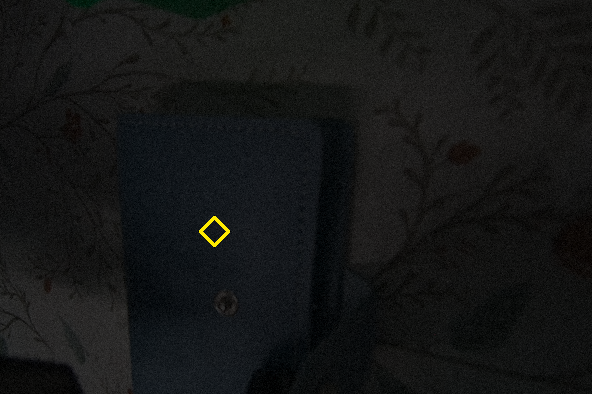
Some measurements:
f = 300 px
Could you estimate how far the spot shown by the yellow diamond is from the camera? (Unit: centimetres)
approx. 9.0 cm
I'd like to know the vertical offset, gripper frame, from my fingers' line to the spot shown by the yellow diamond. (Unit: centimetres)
up by 4.3 cm
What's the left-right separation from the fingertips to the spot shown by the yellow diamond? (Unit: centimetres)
left by 1.7 cm
